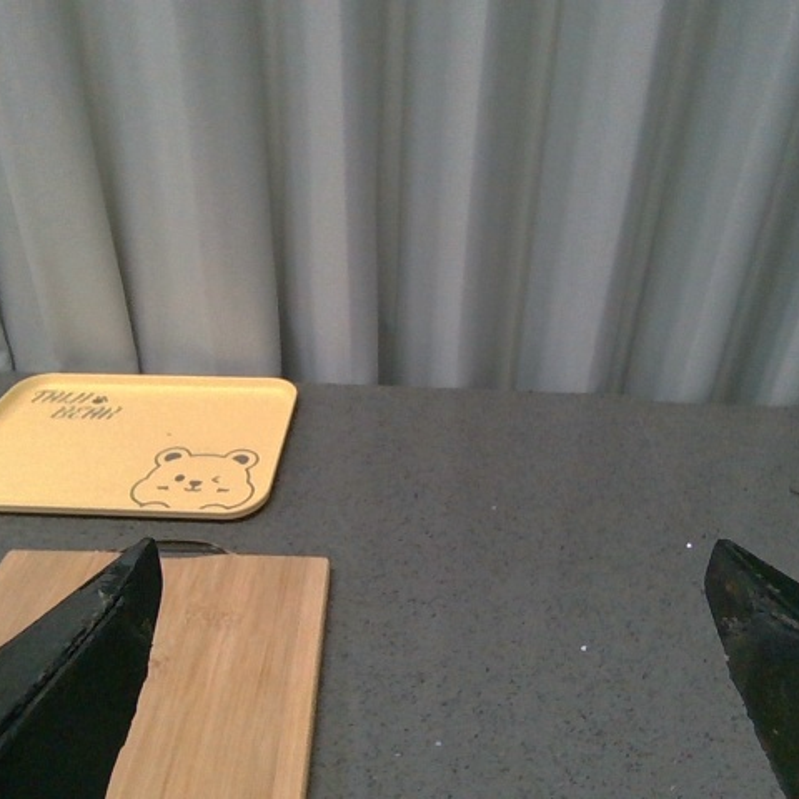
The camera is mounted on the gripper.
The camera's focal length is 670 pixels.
How would the gripper need to translate, in its own coordinates, for its tips to touch the cutting board seen at (x=222, y=728) in inches?
Answer:
3.4 in to the left, 10.3 in down and 5.8 in forward from the fingertips.
